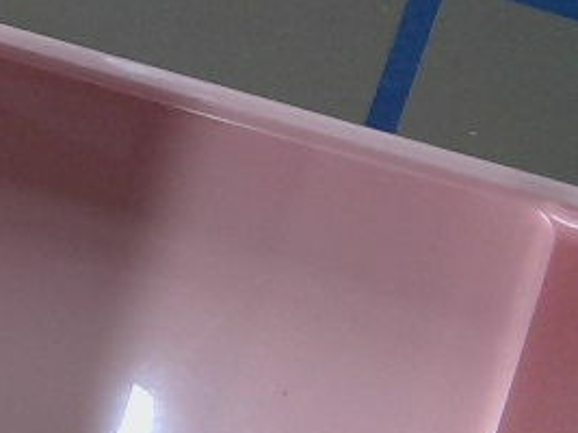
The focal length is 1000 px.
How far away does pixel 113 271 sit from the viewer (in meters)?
0.326

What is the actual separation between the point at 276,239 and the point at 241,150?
0.031 metres

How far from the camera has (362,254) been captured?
1.084ft

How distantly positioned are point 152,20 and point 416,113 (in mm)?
90

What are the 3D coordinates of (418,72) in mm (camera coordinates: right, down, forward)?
(41, -46, 326)

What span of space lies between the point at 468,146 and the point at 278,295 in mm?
77

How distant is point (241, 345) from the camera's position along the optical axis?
1.091 feet

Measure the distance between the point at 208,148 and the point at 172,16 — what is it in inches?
1.75

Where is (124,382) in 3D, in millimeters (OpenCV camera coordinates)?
(-54, 54, 332)

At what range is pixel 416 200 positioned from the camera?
1.078 ft

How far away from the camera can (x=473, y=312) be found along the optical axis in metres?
0.335

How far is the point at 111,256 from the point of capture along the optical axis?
32.6 centimetres

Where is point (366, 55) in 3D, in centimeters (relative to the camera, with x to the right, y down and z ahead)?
(2.5, -5.2, 32.4)

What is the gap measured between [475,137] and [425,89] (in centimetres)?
2.2

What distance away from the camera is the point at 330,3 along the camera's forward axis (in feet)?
1.051

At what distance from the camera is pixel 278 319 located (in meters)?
0.332

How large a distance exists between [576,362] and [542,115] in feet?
0.251

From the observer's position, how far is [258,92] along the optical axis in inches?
12.73
